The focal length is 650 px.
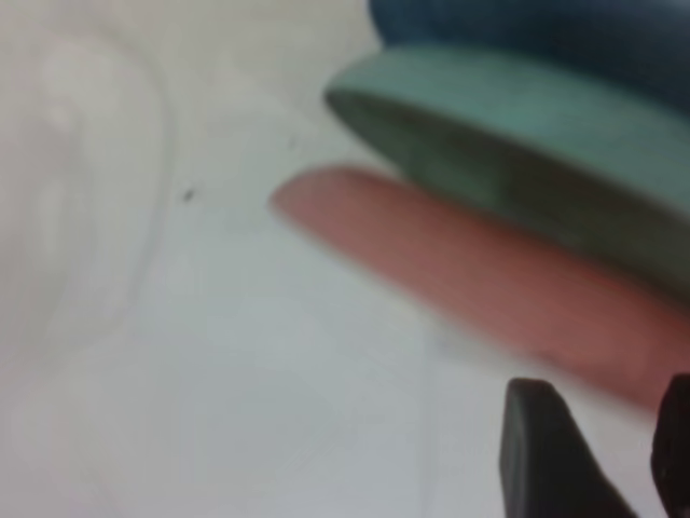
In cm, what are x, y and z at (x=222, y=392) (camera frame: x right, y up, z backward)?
(-6.7, -7.4, -38.0)

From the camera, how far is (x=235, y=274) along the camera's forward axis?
37.7 centimetres

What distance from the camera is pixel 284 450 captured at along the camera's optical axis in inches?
14.76

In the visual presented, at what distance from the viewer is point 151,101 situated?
38.3 centimetres

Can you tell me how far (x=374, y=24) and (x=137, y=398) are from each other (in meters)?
0.25

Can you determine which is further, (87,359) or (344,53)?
(87,359)

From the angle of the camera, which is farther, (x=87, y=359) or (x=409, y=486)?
(x=87, y=359)

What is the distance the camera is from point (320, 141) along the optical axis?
1.201 ft

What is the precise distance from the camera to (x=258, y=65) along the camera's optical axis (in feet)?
1.22

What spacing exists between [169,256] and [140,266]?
0.02 m

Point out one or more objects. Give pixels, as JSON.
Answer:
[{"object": "pink plate", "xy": [485, 281]}]

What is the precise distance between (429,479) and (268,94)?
0.23m

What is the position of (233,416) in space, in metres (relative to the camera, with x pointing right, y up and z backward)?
(-0.061, -0.088, -0.380)

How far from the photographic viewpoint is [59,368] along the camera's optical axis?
0.40 m

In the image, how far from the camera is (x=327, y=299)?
367 millimetres

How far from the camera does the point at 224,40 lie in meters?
0.38

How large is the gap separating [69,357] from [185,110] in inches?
6.43
